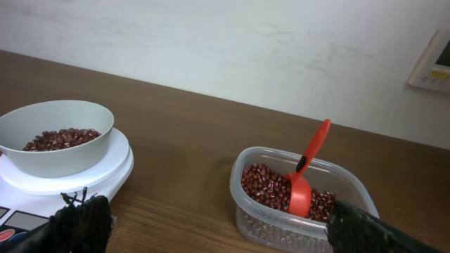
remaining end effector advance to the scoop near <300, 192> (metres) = 0.14
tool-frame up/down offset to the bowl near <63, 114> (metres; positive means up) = -0.05
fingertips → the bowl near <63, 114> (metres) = 0.32
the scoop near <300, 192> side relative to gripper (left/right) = right
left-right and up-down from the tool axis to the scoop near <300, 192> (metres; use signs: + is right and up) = 0.09, -0.11
